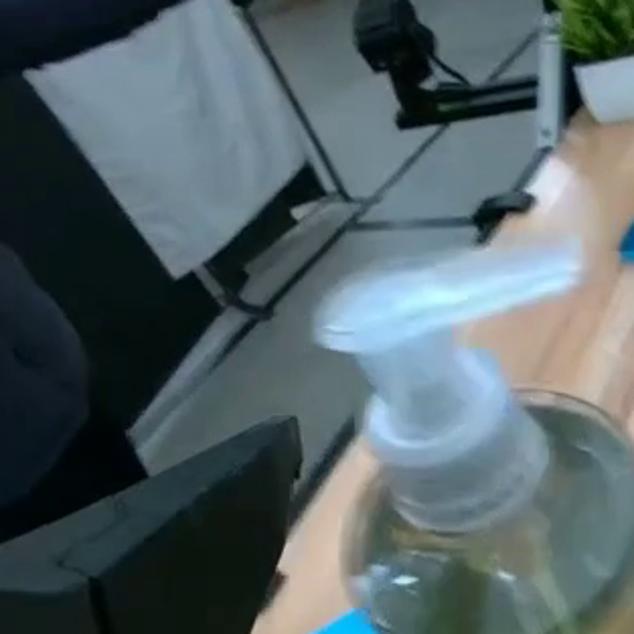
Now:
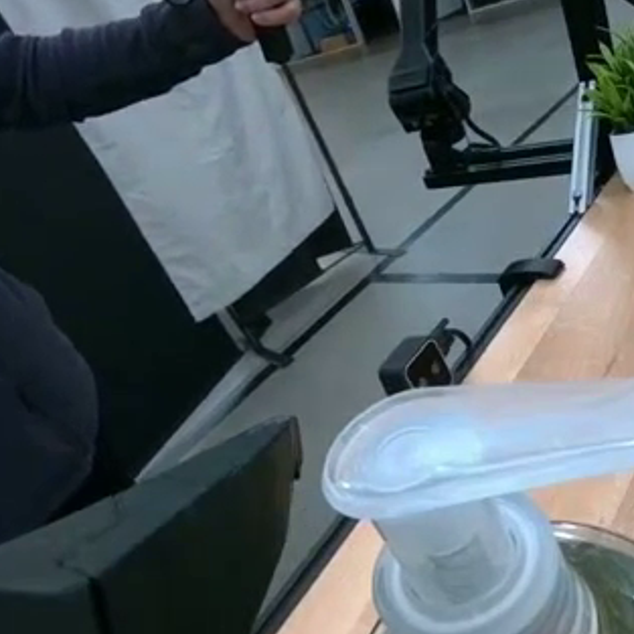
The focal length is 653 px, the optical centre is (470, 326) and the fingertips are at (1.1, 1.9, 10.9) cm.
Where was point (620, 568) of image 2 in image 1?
[577, 427]
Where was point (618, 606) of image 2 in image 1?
[568, 450]
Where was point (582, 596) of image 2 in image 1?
[535, 437]
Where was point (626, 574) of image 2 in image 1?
[582, 432]
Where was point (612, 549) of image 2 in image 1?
[570, 411]
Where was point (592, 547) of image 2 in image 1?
[553, 410]
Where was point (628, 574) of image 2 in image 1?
[583, 432]
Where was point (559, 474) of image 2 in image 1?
[507, 299]
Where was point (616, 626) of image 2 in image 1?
[564, 466]
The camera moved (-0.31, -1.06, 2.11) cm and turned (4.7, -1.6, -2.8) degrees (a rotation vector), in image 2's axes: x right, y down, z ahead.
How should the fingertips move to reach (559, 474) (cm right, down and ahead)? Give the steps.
Same point in image 1: (507, 299)
Lens distortion: small
With the camera's turn undone = (507, 299) rotated by (-4.7, 1.6, 2.8) degrees = (525, 355)
Parallax in y = 355 - 474 = -119 px
Pixels from centre = 355 - 326 = 29 px
Depth = (focal length * move down - pixels from centre * move ahead) / parallax = (653 * (-1.06) - 29 * 2.11) / (-119) = (-692.18 - 61.19) / (-119) = -753.37 / (-119) = 6.3 cm
Right of the camera = (x - centre x) * depth / focal length = (559 - 470) * 6.3 / 653 = 0.9 cm
Down from the camera = (y - centre y) * depth / focal length = (474 - 326) * 6.3 / 653 = 1.4 cm
From the fingertips = (right, down, depth) - fingertips = (0.9, 1.4, 6.3) - (1.1, 1.9, 10.9) = (-0.2, -0.5, -4.6) cm
If I closed now, would that point be between the fingertips? no
